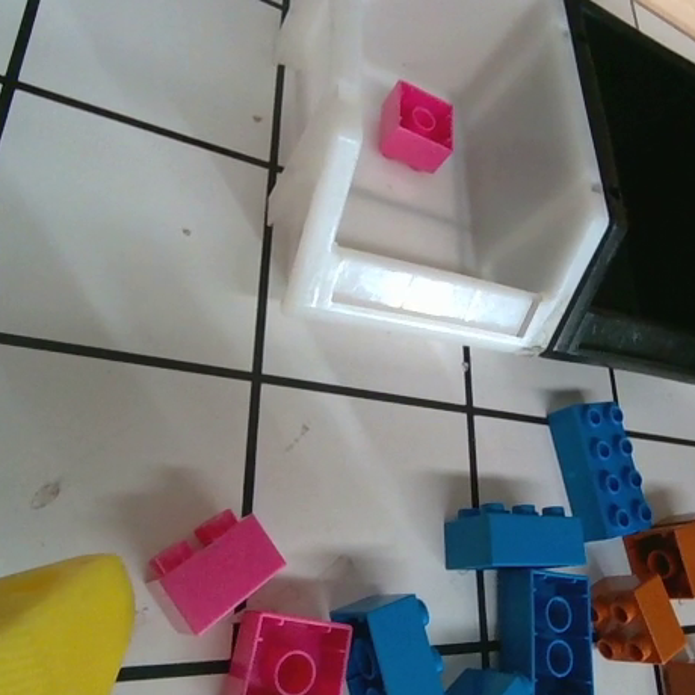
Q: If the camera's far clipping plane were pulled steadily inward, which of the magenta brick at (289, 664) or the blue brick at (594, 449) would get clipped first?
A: the blue brick
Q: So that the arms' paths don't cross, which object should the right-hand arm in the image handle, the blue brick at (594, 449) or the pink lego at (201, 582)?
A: the blue brick
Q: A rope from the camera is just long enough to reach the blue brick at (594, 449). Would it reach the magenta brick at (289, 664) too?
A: yes
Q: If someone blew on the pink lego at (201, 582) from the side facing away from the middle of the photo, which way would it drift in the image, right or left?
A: right
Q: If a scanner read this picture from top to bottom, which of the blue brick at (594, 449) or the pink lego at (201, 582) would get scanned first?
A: the blue brick
